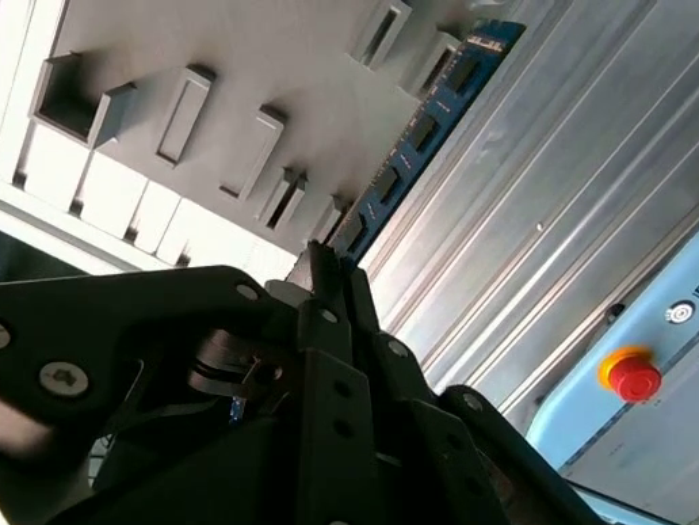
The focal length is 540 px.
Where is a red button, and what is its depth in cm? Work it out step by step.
Pixel: (636, 379)
Opposite edges: (619, 362), (652, 396)
Span in pixels = √((652 − 619)² + (396 − 362)²) = 47 px
Physical span ≈ 3.0 cm
Depth = focal length × physical span / span in pixels = 540 × 3.0 / 47 = 34.5 cm
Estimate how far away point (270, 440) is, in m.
0.087
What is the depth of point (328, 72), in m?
0.307
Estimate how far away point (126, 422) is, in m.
0.098
